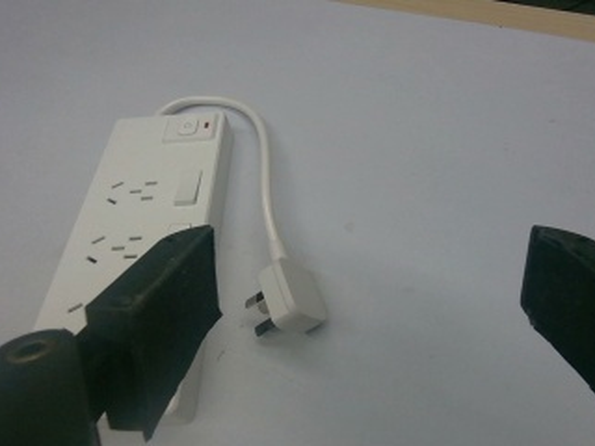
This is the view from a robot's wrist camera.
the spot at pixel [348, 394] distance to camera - 0.209 m
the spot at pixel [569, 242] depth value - 0.081 m
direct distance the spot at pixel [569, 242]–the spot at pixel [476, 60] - 0.338 m
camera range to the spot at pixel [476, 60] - 0.360 m
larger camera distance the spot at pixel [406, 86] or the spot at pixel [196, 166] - the spot at pixel [406, 86]
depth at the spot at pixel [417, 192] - 0.280 m
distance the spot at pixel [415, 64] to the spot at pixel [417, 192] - 0.154 m
